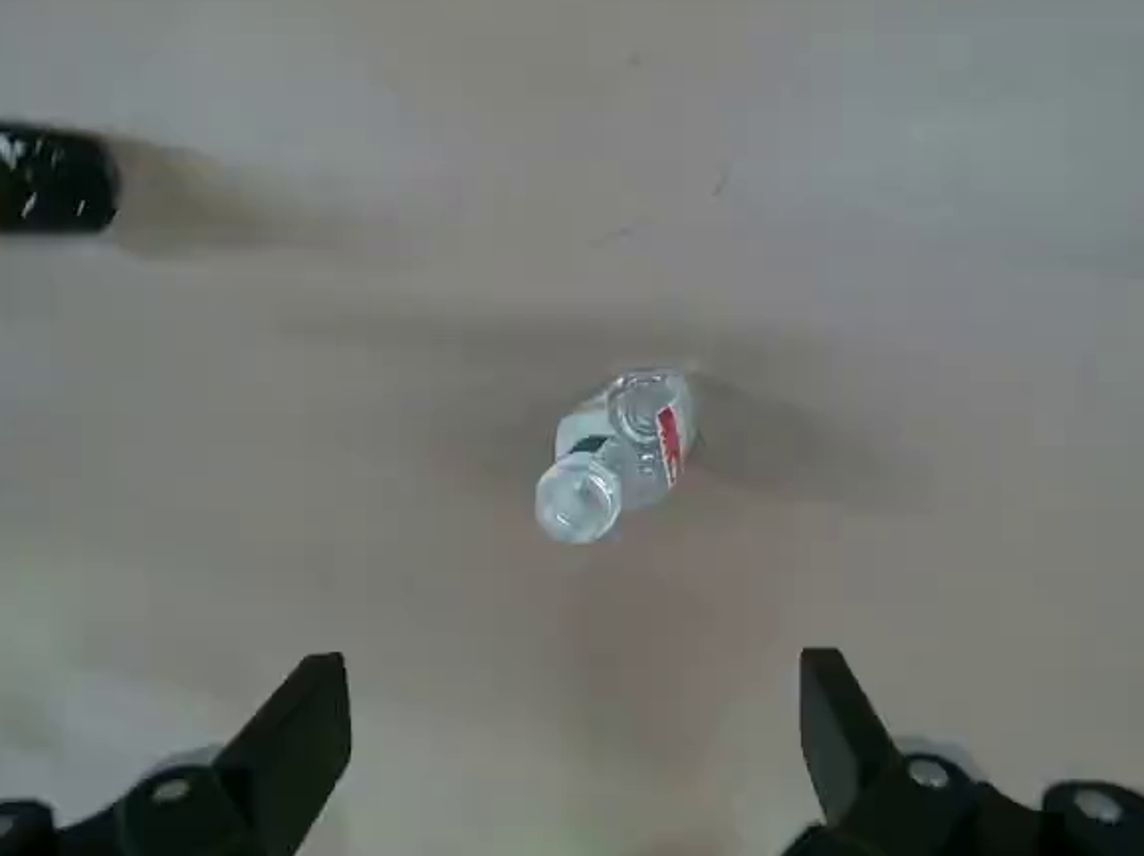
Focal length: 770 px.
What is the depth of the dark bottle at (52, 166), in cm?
60.1
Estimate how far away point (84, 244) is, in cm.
64.5
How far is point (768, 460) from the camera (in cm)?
54.0
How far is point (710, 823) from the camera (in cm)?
60.8
